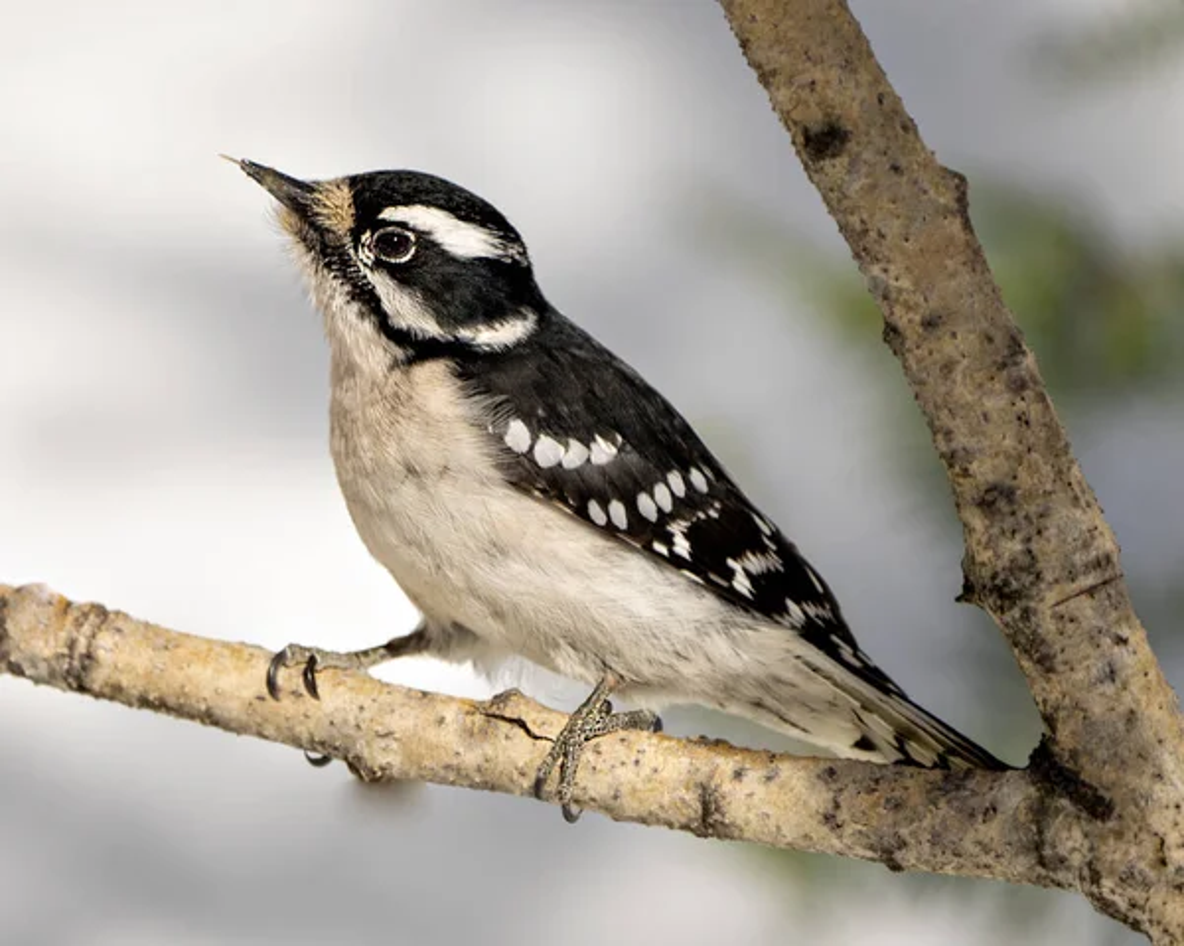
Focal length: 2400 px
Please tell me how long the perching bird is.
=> roughly 15.3 cm
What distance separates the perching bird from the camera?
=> roughly 37.4 cm
